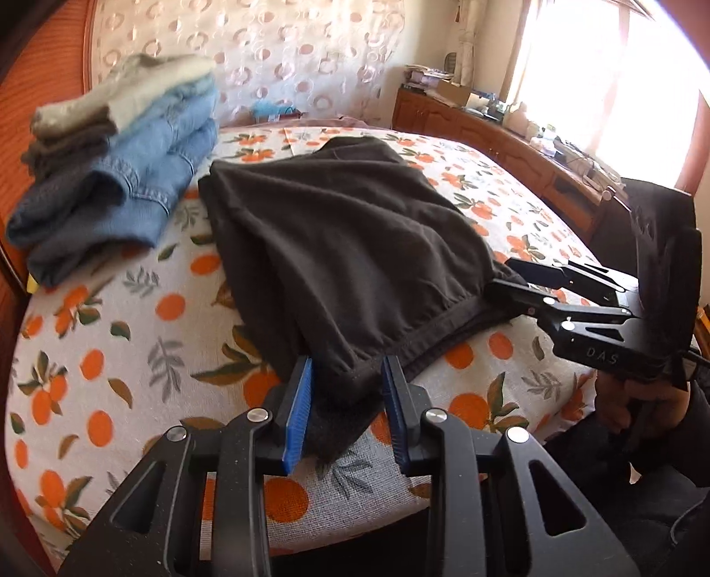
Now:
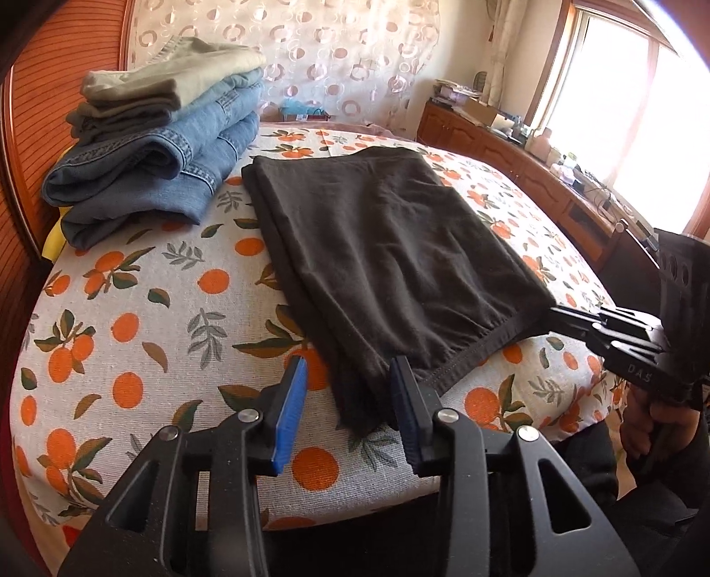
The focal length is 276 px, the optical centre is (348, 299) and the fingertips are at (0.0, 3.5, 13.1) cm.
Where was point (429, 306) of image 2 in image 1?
[403, 299]
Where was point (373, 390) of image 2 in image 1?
[343, 405]
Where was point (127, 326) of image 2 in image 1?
[94, 363]
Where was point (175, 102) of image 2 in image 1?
[111, 128]
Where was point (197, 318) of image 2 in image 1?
[156, 348]
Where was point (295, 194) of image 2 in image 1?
[255, 199]
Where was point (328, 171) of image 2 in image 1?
[288, 171]
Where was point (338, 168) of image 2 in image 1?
[299, 166]
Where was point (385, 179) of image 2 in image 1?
[348, 171]
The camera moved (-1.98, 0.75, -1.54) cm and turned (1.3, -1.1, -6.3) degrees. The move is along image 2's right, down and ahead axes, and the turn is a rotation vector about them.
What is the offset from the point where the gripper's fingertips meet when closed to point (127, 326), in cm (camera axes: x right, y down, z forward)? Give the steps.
Match in image 1: (94, 363)
Lens distortion: too large to triangulate
Depth: about 12.3 cm
Right of the camera: about -13.0 cm
Down from the camera: about 1.6 cm
Offset = (right, down, depth) - fingertips = (-13.0, 1.6, 12.3) - (0.0, 3.5, 13.1) = (-13.0, -1.9, -0.8) cm
Is that point where the fingertips would close? no
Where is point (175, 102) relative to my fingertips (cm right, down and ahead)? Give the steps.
Match in image 1: (111, 128)
Lens distortion: too large to triangulate
Depth: about 11.4 cm
Right of the camera: about -11.0 cm
Down from the camera: about -12.4 cm
Offset = (right, down, depth) - fingertips = (-11.0, -12.4, 11.4) - (0.0, 3.5, 13.1) = (-11.0, -15.9, -1.7) cm
Is that point where the fingertips would close? no
